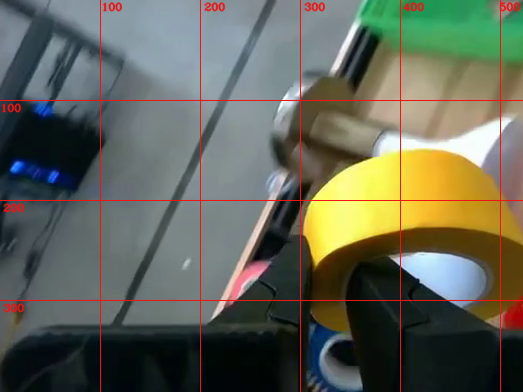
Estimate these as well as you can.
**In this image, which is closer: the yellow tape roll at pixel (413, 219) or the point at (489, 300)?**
The yellow tape roll at pixel (413, 219)

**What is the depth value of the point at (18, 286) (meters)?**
2.82 m

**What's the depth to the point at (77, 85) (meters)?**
2.74 m

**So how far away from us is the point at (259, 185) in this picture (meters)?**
1.60 m

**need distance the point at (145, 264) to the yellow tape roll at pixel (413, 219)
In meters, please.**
2.04 m

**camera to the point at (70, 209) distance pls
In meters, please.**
2.67 m

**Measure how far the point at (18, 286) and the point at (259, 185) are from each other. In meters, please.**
2.32 m

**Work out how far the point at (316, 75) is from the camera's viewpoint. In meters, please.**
0.29 m

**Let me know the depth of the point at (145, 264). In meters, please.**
1.97 m

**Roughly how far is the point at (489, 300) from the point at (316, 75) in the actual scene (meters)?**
0.24 m

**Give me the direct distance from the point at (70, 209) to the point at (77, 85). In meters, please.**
0.92 m

